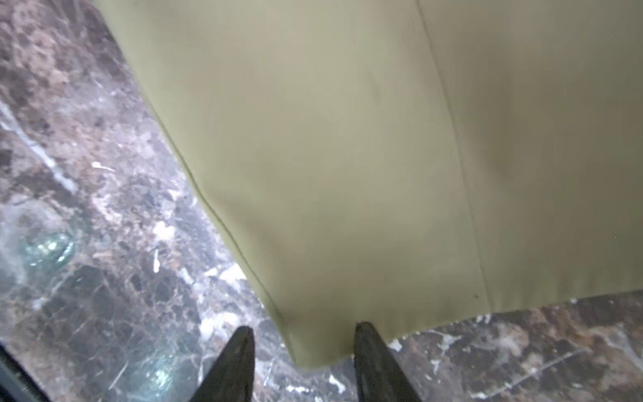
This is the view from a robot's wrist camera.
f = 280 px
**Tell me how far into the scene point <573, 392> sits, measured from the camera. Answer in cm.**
12.0 centimeters.

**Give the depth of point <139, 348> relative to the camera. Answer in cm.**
12.4 centimeters.

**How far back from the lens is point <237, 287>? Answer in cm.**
11.5 centimeters.

